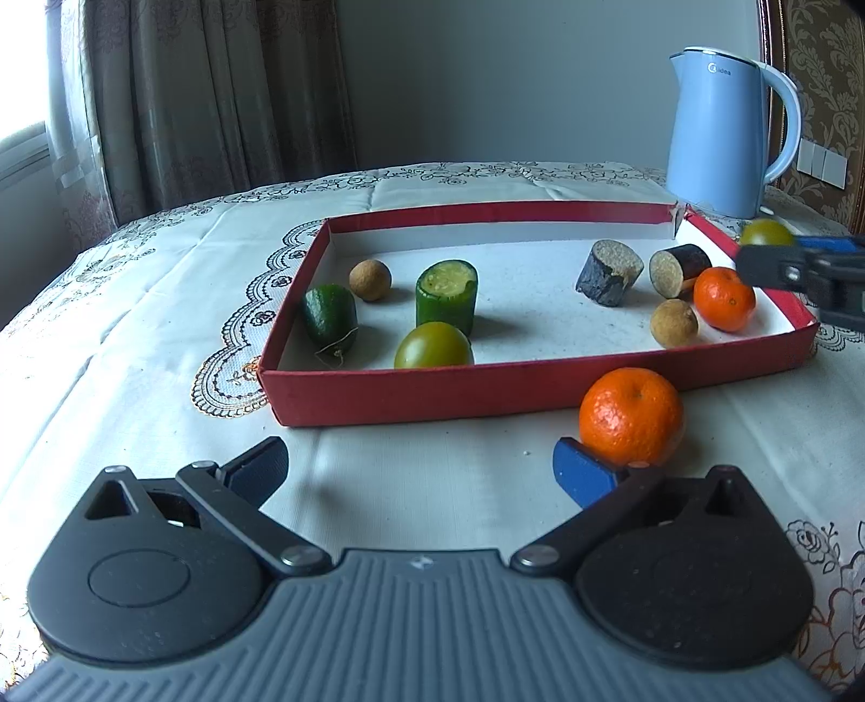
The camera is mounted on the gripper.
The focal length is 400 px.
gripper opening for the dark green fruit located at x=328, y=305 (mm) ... 28
